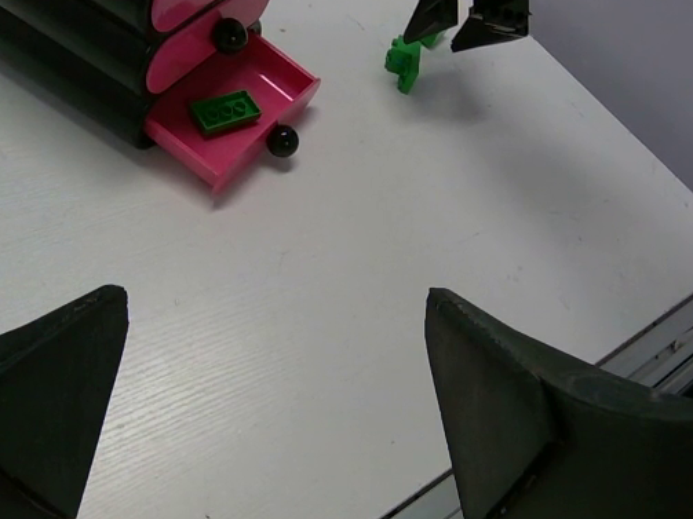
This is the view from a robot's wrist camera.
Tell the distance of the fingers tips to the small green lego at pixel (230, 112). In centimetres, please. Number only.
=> 38.9
